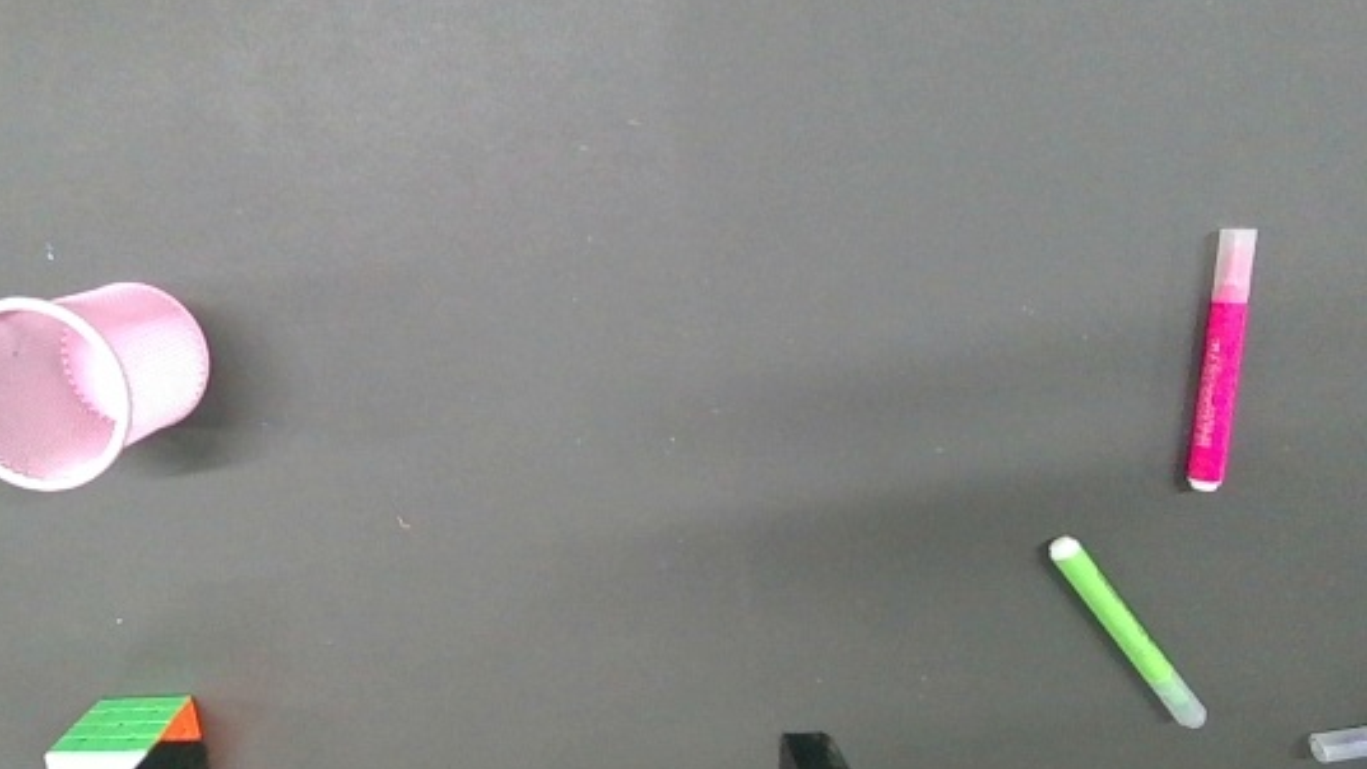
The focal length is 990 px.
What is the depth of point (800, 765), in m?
0.141
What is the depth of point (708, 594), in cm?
54.8
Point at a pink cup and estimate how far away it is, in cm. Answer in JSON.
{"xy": [52, 380], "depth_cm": 51.1}
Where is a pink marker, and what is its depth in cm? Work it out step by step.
Position in the image: (1233, 266)
Opposite edges: (1204, 491), (1238, 231)
Apparent span = √((1238 − 1204)² + (491 − 231)²) = 262 px
True span ≈ 13.0 cm
Depth = focal length × true span ÷ apparent span = 990 × 13.0 ÷ 262 = 49.1 cm
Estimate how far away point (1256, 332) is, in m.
0.485
